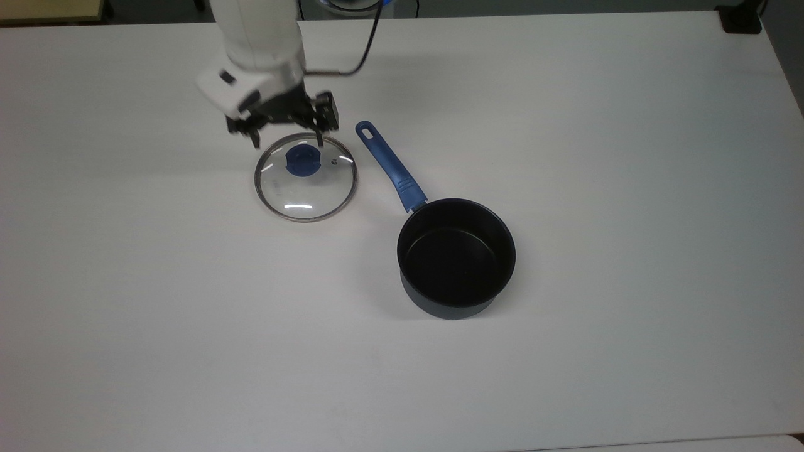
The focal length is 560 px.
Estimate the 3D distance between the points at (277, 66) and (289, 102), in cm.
7.8
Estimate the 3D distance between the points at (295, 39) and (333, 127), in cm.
18.1
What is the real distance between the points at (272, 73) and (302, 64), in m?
0.048
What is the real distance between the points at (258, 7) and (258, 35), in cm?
3.5
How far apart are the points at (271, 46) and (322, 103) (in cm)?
15.5
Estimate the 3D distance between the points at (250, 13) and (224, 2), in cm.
2.6
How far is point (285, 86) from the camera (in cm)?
66.6
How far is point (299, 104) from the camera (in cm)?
72.7
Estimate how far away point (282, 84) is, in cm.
66.0
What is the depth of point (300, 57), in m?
0.656
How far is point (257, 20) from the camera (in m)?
0.564
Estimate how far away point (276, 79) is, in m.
0.649
